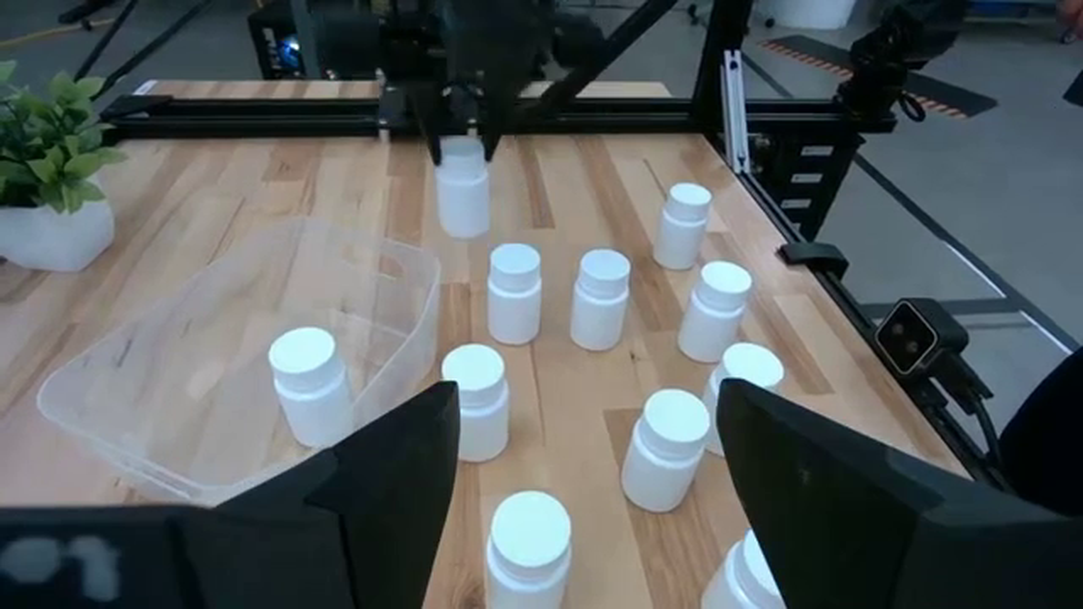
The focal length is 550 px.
(1) Give me the width of the bottle at (664, 455), please.
Solution: Probably around 3.7 cm.
(2) 1 cm: is the cap at (723, 286) wider than that?
Solution: Yes
(3) Which of the cap at (723, 286) and the bottle at (664, 455) is at the front, depth-wise?
Solution: Pretty sure it's the bottle.
